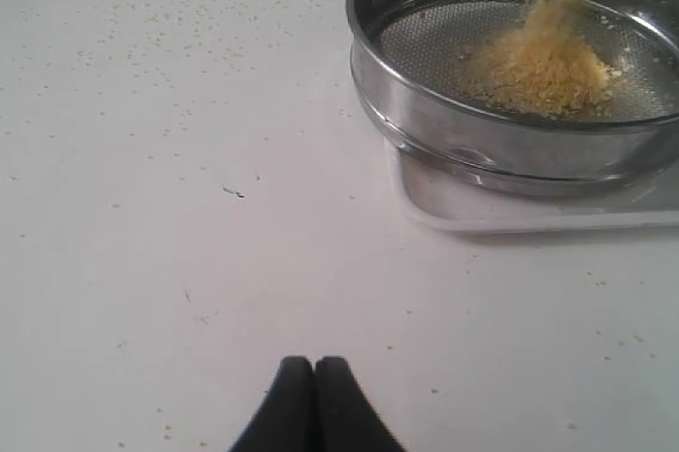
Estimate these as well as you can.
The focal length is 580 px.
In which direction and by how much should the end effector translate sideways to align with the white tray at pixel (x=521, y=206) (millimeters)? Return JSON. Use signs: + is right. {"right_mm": 109}
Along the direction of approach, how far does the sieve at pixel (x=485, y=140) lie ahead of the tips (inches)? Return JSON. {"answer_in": 6.7}
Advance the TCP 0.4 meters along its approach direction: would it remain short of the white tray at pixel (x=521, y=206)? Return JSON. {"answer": false}
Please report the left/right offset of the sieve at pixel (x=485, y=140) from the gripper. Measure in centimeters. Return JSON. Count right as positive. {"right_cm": 8.2}
